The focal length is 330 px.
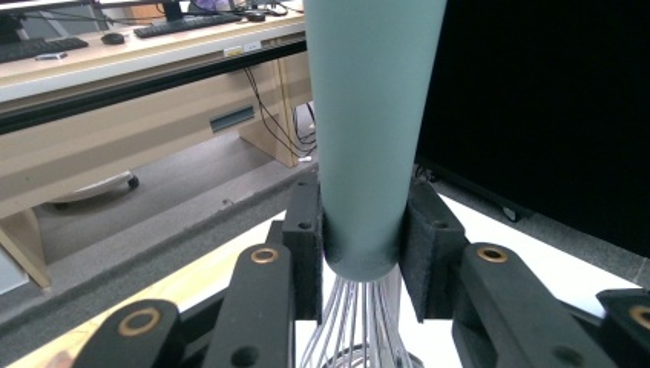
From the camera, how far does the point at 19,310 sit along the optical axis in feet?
3.946

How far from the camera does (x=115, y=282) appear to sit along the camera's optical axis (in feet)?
4.173

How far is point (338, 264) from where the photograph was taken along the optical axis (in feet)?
0.328

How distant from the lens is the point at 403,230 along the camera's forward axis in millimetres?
95

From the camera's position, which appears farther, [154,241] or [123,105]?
[154,241]

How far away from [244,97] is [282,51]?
16.76 inches

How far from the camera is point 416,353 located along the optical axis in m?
0.342

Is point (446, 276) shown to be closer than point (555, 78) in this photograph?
Yes

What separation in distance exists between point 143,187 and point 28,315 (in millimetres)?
760

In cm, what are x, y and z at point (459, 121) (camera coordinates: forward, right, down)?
(104.8, 42.2, -19.7)

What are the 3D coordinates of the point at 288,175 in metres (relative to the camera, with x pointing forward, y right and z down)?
(1.780, -0.193, -0.047)

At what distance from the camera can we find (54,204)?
173.2cm

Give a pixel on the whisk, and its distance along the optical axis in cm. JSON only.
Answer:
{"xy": [368, 138], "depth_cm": 7.1}

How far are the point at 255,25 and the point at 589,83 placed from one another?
1.197 metres

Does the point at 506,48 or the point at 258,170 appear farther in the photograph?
the point at 258,170

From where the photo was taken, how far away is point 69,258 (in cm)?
139.4

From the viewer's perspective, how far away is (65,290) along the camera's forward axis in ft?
4.126

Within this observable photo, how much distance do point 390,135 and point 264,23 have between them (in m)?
1.554
